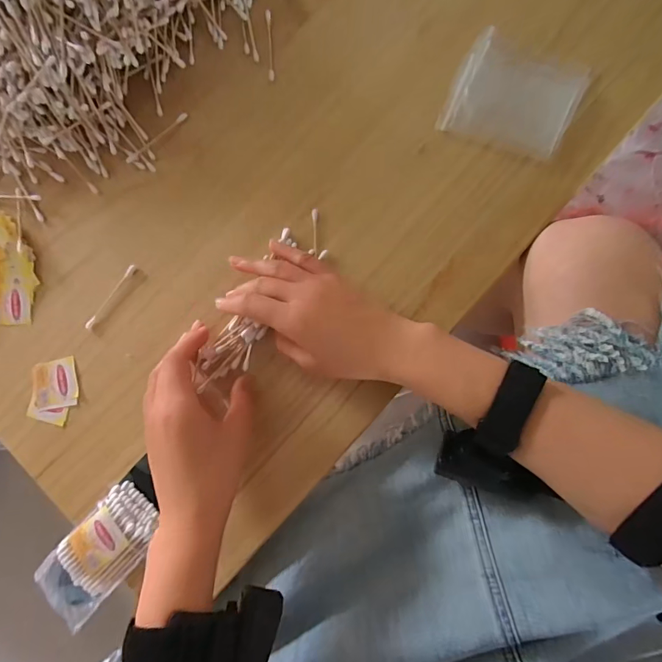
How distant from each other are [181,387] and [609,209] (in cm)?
79.1

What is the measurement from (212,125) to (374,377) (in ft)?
0.934

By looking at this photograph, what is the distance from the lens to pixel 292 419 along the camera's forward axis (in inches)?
14.24

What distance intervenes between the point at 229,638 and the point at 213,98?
44.8 cm

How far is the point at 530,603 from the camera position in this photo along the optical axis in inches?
11.32

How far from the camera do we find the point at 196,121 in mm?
402

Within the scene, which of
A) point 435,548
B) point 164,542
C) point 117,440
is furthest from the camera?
point 117,440

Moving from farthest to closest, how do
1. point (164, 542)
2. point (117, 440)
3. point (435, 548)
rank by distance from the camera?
1. point (117, 440)
2. point (435, 548)
3. point (164, 542)

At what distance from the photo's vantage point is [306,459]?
1.176 ft

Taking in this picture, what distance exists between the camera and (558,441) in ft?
0.931

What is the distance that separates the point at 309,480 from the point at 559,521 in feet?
0.627

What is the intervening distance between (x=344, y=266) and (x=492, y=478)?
205mm

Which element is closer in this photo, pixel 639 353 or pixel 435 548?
pixel 639 353

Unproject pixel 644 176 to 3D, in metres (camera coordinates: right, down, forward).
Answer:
(0.540, -0.266, 0.725)

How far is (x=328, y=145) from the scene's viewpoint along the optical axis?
0.385 m

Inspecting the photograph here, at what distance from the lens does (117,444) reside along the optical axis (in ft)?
1.239

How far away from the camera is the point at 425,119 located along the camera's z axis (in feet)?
1.240

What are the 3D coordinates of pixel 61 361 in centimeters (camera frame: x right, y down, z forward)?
(-25.2, 2.9, 39.3)

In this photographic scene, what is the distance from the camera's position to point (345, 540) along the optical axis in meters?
0.352

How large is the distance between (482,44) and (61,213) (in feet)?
1.393

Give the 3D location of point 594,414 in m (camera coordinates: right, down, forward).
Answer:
(0.176, 0.056, 0.281)

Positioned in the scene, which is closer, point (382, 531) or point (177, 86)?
point (382, 531)
